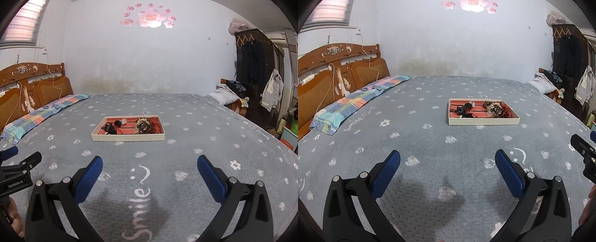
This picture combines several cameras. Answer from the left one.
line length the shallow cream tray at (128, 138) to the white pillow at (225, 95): 5.1 feet
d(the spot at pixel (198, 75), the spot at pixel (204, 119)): 4.0 feet
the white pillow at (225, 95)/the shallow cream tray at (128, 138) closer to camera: The shallow cream tray
